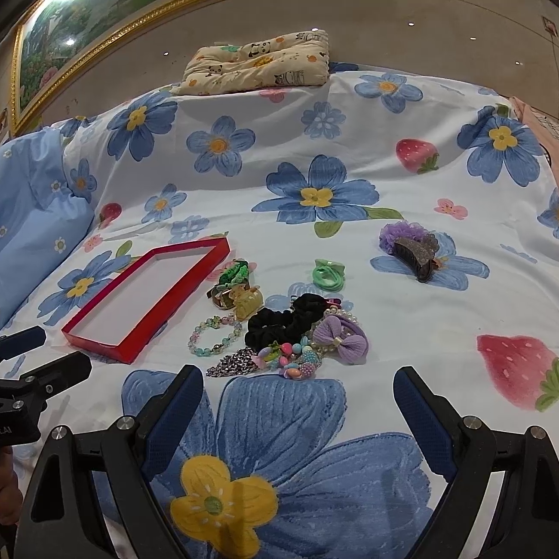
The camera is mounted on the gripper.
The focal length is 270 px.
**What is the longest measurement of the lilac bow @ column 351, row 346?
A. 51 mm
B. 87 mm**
A.

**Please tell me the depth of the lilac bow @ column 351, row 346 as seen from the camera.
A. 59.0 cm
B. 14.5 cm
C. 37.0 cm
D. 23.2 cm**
D.

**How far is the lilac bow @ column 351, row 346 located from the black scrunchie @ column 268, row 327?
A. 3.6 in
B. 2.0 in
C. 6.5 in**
A.

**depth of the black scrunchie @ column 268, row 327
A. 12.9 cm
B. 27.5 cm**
B.

